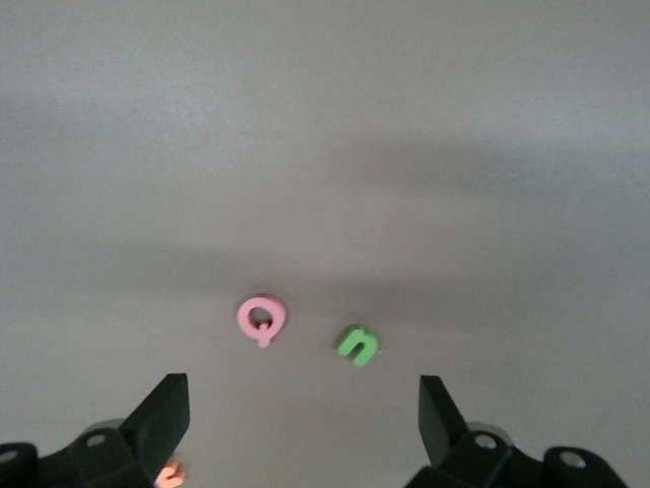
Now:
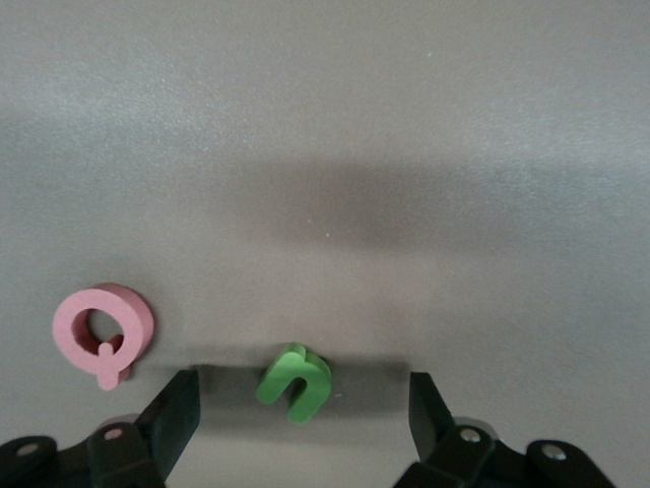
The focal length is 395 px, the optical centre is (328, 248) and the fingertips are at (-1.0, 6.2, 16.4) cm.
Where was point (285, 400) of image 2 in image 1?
[352, 353]
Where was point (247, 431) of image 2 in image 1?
[331, 369]
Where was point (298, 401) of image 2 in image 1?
[360, 353]
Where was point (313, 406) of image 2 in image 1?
[368, 356]
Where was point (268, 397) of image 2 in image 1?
[344, 352]
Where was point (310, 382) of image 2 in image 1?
[367, 344]
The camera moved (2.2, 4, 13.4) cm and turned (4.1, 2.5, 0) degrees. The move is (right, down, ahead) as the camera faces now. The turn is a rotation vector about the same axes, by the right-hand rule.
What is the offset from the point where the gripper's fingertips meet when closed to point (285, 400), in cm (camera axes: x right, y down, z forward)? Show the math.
Same point in image 1: (352, 353)
Lens distortion: small
Without the rotation = (352, 353) rotated by (-4.1, -2.5, 0) degrees = (335, 384)
Parallax in x = 335 - 285 = 50 px
Pixels from centre = 335 - 328 = 7 px
Depth = (focal length * move right - pixels from centre * move ahead) / parallax = (395 * 2.2 - 7 * 13.4) / 50 = (869 - 93.8) / 50 = 775.2 / 50 = 15.5 cm
Right of the camera = (x - centre x) * depth / focal length = (285 - 328) * 15.5 / 395 = -1.7 cm
Down from the camera = (y - centre y) * depth / focal length = (400 - 248) * 15.5 / 395 = 6.0 cm
Offset = (right, down, depth) - fingertips = (-1.7, 6.0, 15.5) - (-1.0, 6.2, 16.4) = (-0.7, -0.2, -0.9) cm
Between the fingers? yes
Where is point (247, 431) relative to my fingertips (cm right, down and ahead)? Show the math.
Same point in image 1: (331, 369)
Lens distortion: small
Without the rotation = (331, 369) rotated by (-4.1, -2.5, 0) degrees = (314, 401)
Parallax in x = 314 - 247 = 67 px
Pixels from centre = 314 - 328 = -14 px
Depth = (focal length * move right - pixels from centre * move ahead) / parallax = (395 * 2.2 - (-14) * 13.4) / 67 = (869 - (-187.6)) / 67 = 1056.6 / 67 = 15.8 cm
Right of the camera = (x - centre x) * depth / focal length = (247 - 328) * 15.8 / 395 = -3.2 cm
Down from the camera = (y - centre y) * depth / focal length = (431 - 248) * 15.8 / 395 = 7.3 cm
Offset = (right, down, depth) - fingertips = (-3.2, 7.3, 15.8) - (-1.0, 6.2, 16.4) = (-2.2, 1.1, -0.6) cm
Between the fingers? maybe
